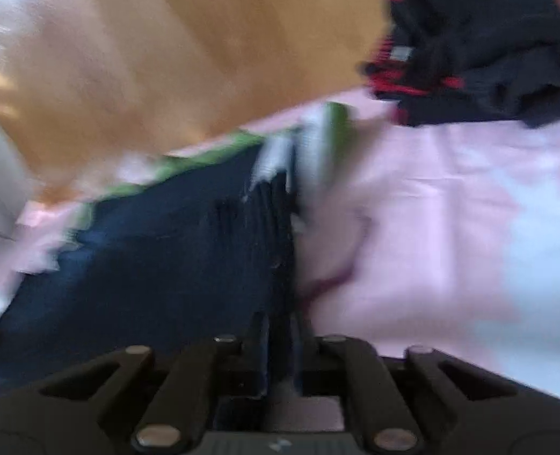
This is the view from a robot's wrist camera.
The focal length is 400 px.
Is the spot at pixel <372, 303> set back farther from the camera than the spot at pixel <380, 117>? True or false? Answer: False
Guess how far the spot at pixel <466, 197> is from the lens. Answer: Approximately 22.4cm
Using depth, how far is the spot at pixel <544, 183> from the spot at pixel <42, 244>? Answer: Approximately 63.1cm
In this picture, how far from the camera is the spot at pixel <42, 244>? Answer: Approximately 56.0cm
